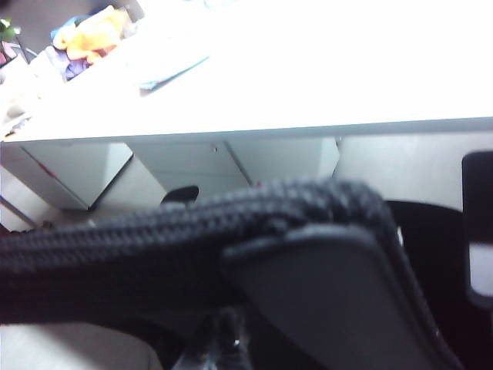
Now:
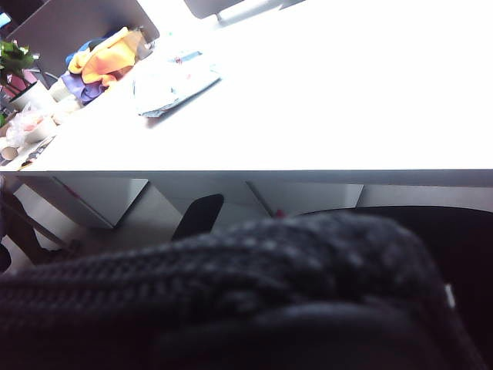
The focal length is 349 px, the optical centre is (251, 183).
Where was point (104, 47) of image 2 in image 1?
[90, 24]
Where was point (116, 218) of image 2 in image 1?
[91, 200]
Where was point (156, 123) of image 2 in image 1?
[149, 94]
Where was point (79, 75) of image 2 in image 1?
[64, 50]
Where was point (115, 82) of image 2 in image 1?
[100, 59]
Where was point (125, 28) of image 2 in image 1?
[110, 7]
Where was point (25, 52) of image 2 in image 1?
[7, 25]
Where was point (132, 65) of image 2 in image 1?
[116, 44]
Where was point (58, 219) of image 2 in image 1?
[29, 200]
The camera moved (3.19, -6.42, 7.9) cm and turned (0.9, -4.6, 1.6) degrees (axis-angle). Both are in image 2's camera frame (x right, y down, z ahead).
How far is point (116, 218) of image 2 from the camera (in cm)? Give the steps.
Same point in image 1: (91, 200)
Lens distortion: small
Corrected for the turn = (91, 200) rotated by (-0.9, 4.6, -1.6) degrees = (124, 209)
Disparity in y = 209 - 218 = -9 px, too small to triangulate
Estimated depth ~ 242.2 cm
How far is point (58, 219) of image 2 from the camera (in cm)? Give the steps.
Same point in image 1: (29, 200)
Lens distortion: small
Corrected for the turn = (29, 200) rotated by (-0.9, 4.6, -1.6) degrees = (67, 210)
Disparity in x = 67 - 58 = 9 px, too small to triangulate
Estimated depth ~ 300.5 cm
